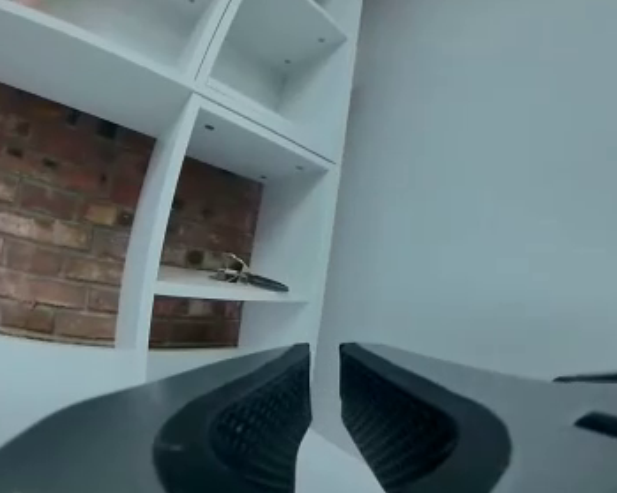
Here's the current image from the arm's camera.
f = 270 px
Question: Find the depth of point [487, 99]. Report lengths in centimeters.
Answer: 59.1cm.

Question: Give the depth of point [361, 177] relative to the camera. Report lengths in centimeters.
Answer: 87.0cm.

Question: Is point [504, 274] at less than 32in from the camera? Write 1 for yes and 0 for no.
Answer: 1

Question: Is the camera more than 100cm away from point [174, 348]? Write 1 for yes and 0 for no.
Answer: 0

